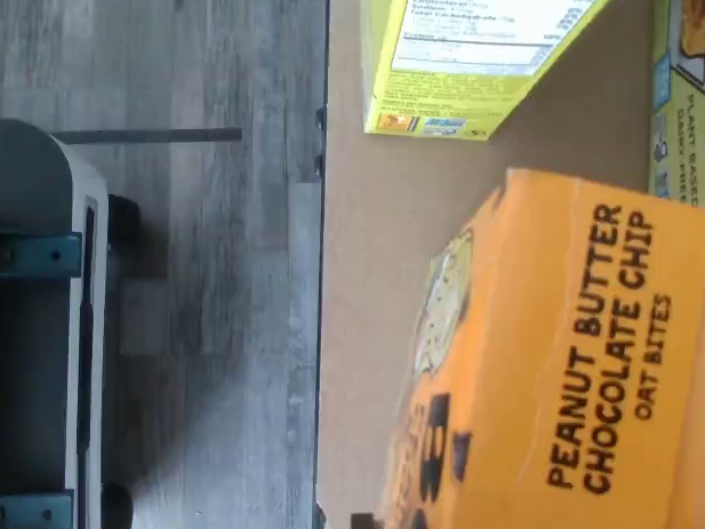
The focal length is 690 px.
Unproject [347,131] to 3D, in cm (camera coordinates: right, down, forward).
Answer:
(-0.2, -5.2, 27.0)

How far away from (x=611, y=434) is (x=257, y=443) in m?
0.907

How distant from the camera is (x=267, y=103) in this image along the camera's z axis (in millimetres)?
1022

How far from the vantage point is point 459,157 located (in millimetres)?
268

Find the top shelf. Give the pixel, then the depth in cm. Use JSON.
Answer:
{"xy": [373, 253], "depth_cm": 26.5}

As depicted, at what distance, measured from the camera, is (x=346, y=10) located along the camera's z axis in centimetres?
27.4

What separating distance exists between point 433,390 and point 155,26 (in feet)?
3.334

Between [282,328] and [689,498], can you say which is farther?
[282,328]

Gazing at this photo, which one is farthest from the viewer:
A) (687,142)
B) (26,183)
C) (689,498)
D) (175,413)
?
(175,413)

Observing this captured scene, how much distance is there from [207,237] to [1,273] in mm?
390

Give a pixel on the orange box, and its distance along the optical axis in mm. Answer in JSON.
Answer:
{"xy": [557, 366], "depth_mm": 112}

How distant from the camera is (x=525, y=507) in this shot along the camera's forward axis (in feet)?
0.362

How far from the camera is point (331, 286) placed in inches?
10.40

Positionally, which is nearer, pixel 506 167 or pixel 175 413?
pixel 506 167

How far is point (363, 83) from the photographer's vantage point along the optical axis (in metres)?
0.256

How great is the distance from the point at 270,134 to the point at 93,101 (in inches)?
10.45

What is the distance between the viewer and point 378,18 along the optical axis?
0.196 metres

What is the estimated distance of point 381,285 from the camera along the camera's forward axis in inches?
10.40

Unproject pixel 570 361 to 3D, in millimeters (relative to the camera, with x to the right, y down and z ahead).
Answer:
(35, 16, 112)
